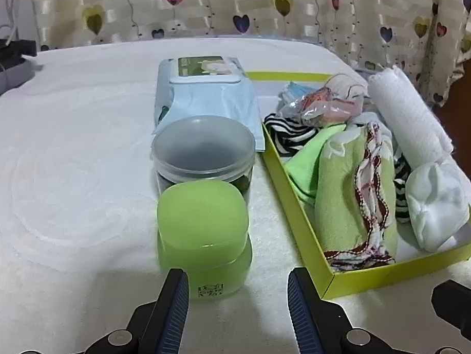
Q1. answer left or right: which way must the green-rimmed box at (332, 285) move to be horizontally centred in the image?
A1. left

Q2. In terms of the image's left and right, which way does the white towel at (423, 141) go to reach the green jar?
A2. left

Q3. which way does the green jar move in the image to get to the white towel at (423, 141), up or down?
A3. up

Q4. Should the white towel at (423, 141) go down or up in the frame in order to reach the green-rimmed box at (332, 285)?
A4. down

